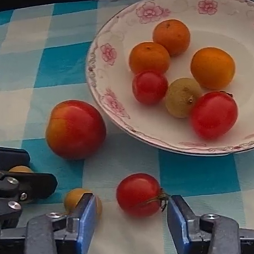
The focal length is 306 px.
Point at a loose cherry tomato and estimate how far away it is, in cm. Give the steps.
Pixel: (139, 194)
Endpoints: (139, 173), (139, 218)
Span in pixels = 218 − 173 = 45 px
Real span ≈ 2.8 cm
Depth = focal length × real span / span in pixels = 306 × 2.8 / 45 = 19.0 cm
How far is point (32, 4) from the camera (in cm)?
34.9
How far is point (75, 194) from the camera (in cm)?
18.6
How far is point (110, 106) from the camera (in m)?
0.210
